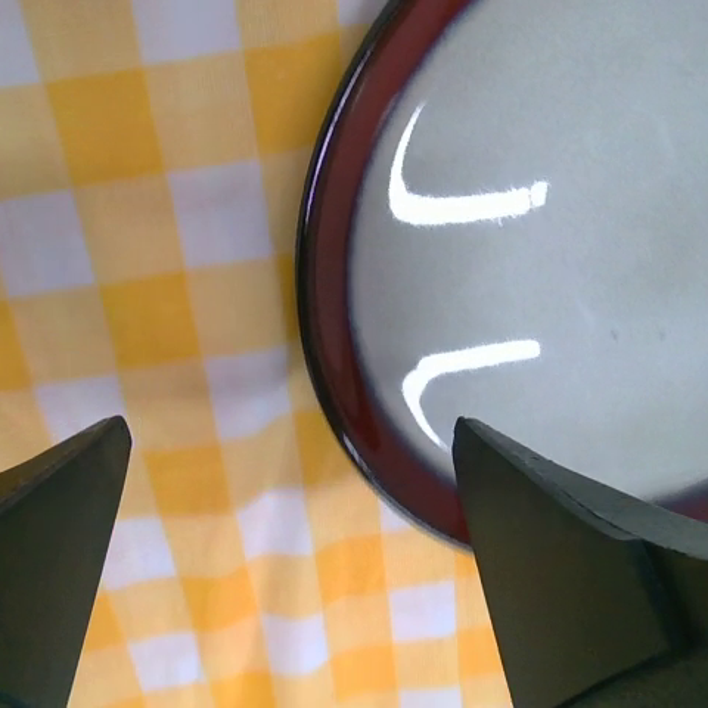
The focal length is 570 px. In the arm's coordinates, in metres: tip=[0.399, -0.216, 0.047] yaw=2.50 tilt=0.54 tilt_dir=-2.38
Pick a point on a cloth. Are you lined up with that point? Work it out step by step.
Cloth: at (64, 177)
Where the gripper would land: (266, 404)
Gap right in the picture ≈ -0.051 m
Gap up in the picture ≈ 0.065 m
Picture right, in the arm's axes = (cos(yaw), sin(yaw)) = (cos(2.50), sin(2.50)) = (-0.801, 0.598)
Picture up, in the arm's axes = (-sin(yaw), cos(yaw)) = (-0.598, -0.801)
Move = gap right * picture right + gap up * picture up = -0.051 * (-0.801, 0.598) + 0.065 * (-0.598, -0.801) = (0.002, -0.083) m
Target = tip + move = (0.399, -0.216) + (0.002, -0.083) = (0.401, -0.299) m
Length of the move = sqrt(0.002^2 + (-0.083)^2) = 0.083 m
Lined up (within 0.02 m)? 0.083 >= 0.02, so no
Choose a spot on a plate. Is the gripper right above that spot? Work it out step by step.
Plate: at (533, 244)
Where the gripper would land: (266, 404)
Gap right in the picture ≈ 0.071 m
Gap up in the picture ≈ 0.050 m
Picture right, in the arm's axes = (cos(yaw), sin(yaw)) = (cos(2.50), sin(2.50)) = (-0.801, 0.598)
Picture up, in the arm's axes = (-sin(yaw), cos(yaw)) = (-0.598, -0.801)
Move = gap right * picture right + gap up * picture up = 0.071 * (-0.801, 0.598) + 0.050 * (-0.598, -0.801) = (-0.087, 0.002) m
Target = tip + move = (0.399, -0.216) + (-0.087, 0.002) = (0.312, -0.214) m
Length of the move = sqrt((-0.087)^2 + 0.002^2) = 0.087 m
Lined up (within 0.02 m)? 0.087 >= 0.02, so no
